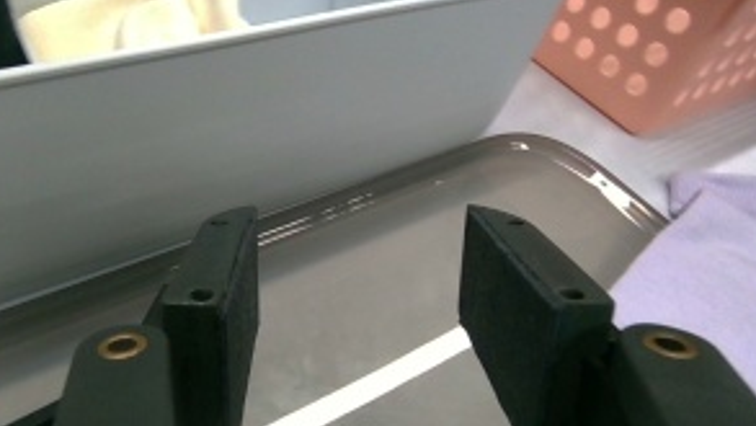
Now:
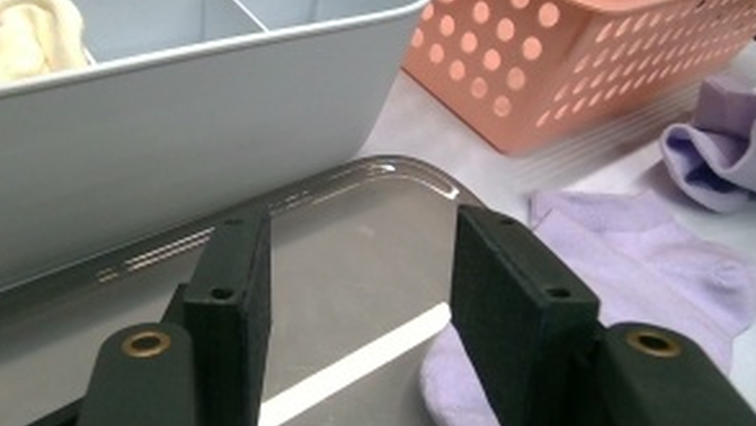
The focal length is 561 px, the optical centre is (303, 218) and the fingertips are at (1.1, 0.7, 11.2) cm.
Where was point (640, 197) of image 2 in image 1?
out of view
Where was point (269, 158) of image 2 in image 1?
[395, 134]
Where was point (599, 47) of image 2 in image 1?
out of view
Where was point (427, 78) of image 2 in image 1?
[548, 59]
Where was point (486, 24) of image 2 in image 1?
out of view
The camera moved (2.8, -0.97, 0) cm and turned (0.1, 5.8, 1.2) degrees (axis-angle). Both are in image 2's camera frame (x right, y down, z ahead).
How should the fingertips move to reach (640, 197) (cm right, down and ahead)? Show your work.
In image 1: out of view, so can't triangulate
Estimated depth ≈ 25.1 cm
Right of the camera = (x - centre x) * depth / focal length = (640 - 303) * 25.1 / 561 = 15.1 cm
Down from the camera = (y - centre y) * depth / focal length = (197 - 218) * 25.1 / 561 = -0.9 cm
Offset = (right, down, depth) - fingertips = (15.1, -0.9, 25.1) - (1.1, 0.7, 11.2) = (14.0, -1.6, 13.9) cm
Would the fingertips close on that exact spot? no
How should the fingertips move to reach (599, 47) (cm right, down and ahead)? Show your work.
In image 1: out of view, so can't triangulate
Estimated depth ≈ 23.0 cm
Right of the camera ≈ 12.3 cm
Down from the camera ≈ -7.1 cm
Offset = (right, down, depth) - fingertips = (12.3, -7.1, 23.0) - (1.1, 0.7, 11.2) = (11.2, -7.8, 11.8) cm
Would the fingertips close on that exact spot? no
